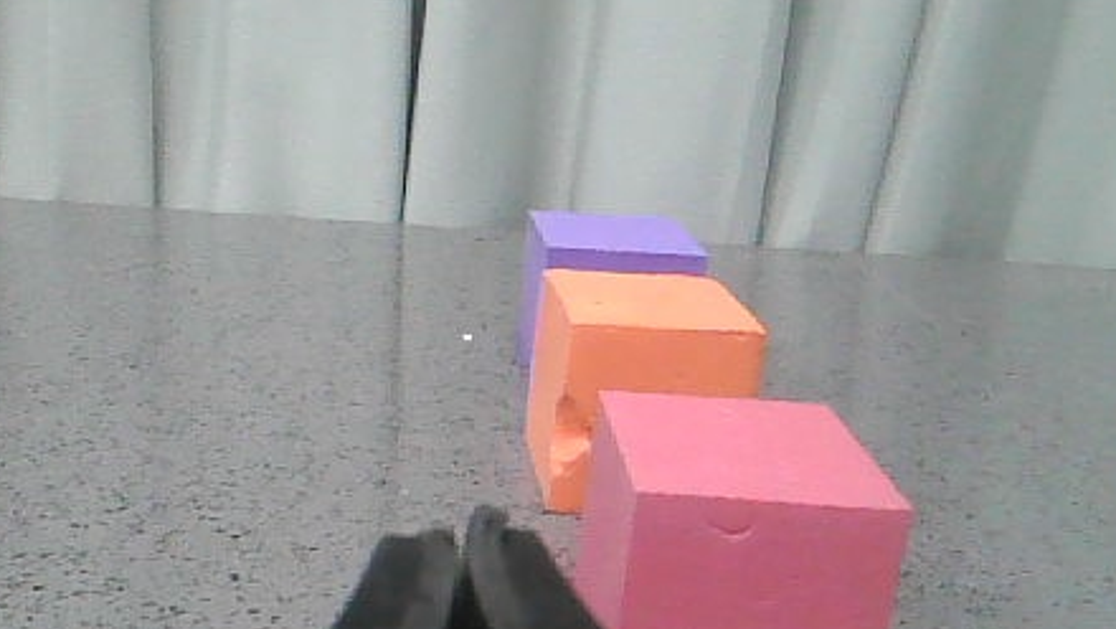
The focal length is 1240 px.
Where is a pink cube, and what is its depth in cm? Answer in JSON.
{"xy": [744, 523], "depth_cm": 26.1}
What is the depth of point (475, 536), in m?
0.117
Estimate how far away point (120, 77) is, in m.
0.694
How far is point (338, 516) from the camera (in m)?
0.369
